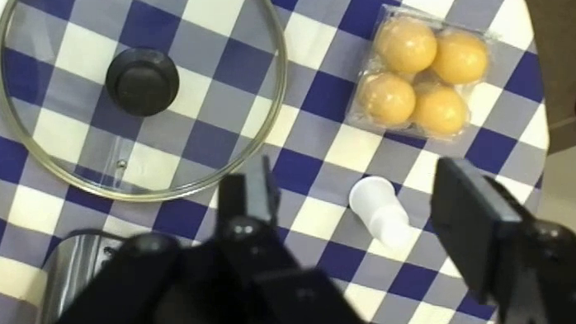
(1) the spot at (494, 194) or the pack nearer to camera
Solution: The spot at (494, 194).
